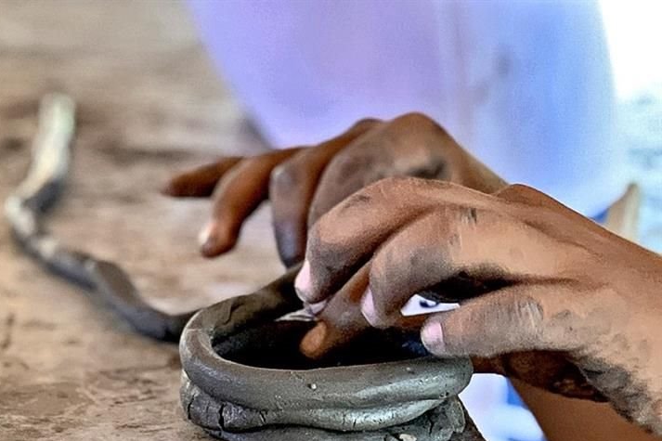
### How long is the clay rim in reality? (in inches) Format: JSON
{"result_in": 4.3}

